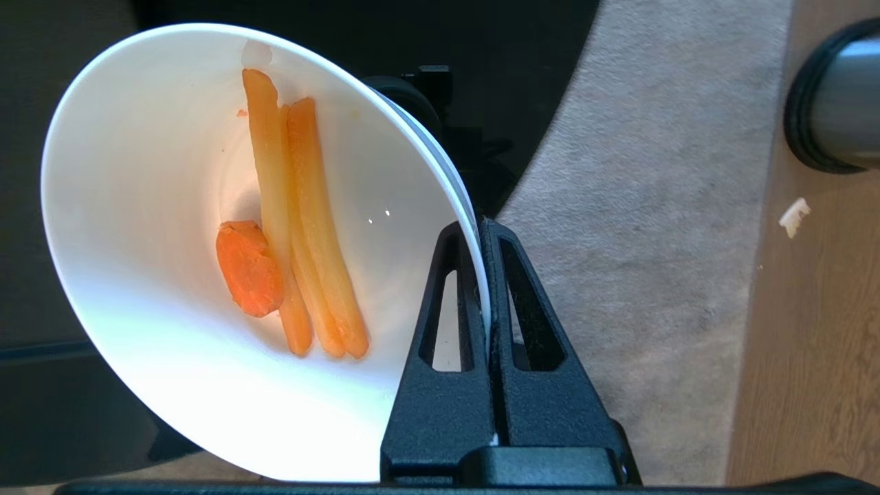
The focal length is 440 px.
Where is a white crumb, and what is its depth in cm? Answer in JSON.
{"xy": [795, 217], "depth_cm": 75.8}
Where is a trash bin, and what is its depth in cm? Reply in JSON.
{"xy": [839, 96], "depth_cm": 63.2}
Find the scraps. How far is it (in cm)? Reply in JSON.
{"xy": [288, 227], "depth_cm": 13.5}
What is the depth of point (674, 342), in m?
0.83
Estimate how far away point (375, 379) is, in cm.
15.6
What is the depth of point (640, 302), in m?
0.80
